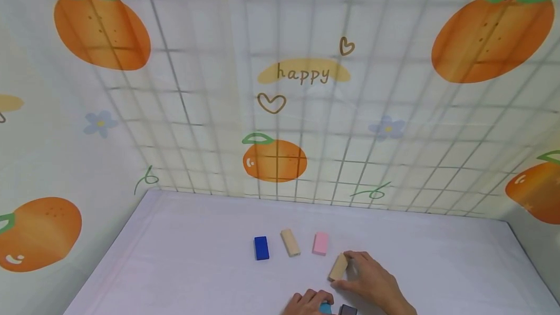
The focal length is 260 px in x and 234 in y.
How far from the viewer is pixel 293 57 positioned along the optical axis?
0.45 metres

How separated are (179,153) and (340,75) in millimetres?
441

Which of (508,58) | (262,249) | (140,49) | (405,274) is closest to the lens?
(508,58)

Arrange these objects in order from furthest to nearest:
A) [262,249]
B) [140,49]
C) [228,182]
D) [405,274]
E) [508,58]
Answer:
[228,182], [262,249], [405,274], [140,49], [508,58]

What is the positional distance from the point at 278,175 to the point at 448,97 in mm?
400

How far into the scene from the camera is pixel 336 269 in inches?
22.39

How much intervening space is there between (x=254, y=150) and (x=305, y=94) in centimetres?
19.9

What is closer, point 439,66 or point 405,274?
point 439,66

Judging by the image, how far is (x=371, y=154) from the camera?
1.899 feet

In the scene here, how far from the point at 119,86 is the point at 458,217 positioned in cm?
89.7

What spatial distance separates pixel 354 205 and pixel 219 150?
1.341 ft

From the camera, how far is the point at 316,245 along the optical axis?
61.8cm

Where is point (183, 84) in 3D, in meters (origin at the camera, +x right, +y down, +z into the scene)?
(-0.188, -0.157, 0.516)

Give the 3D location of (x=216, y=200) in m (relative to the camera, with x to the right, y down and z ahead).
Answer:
(-0.187, 0.141, 0.761)

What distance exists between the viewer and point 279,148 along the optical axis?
603 millimetres

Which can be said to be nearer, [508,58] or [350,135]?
[508,58]

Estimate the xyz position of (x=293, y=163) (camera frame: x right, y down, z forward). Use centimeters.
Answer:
(3.4, 1.7, 63.2)

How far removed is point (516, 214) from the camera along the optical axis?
2.117ft

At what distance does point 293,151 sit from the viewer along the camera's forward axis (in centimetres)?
60.5

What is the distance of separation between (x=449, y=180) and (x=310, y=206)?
1.151ft

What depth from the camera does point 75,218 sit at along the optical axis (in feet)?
1.84

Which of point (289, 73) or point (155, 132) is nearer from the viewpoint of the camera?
point (289, 73)

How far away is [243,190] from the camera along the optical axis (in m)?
0.75
